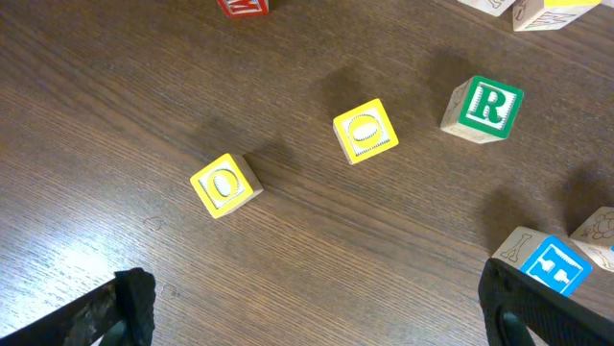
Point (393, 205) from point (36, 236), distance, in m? 0.268
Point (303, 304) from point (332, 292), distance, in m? 0.022
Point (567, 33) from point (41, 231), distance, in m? 0.401
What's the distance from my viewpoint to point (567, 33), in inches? 8.1
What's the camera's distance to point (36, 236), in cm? 23.5
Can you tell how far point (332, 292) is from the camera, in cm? 21.7
